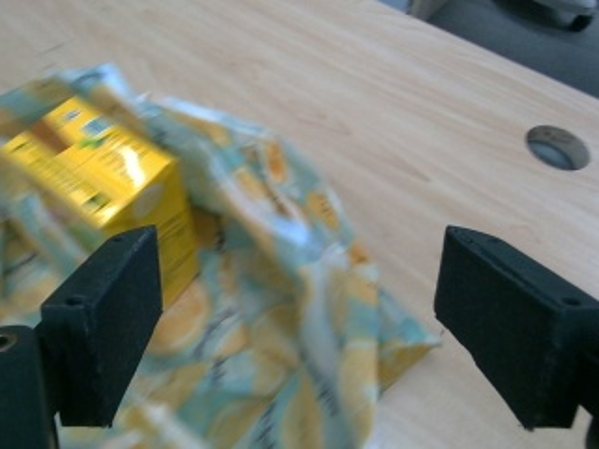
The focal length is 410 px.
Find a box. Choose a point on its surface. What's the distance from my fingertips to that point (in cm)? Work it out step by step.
Where the fingertips would meet: at (297, 247), depth ~ 11.2 cm
Box: at (107, 178), depth ~ 15.7 cm
Forward = object depth - fingertip depth = 15.7 - 11.2 = 4.5 cm
Right of the fingertips ~ -7.0 cm
Down from the fingertips ~ -2.4 cm
Straight-line distance = sqrt(forward**2 + right**2 + down**2) = sqrt(4.5**2 + (-7.0)**2 + (-2.4)**2) = 8.7 cm
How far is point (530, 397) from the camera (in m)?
0.07
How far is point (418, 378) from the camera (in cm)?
22.2
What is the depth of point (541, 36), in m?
1.38
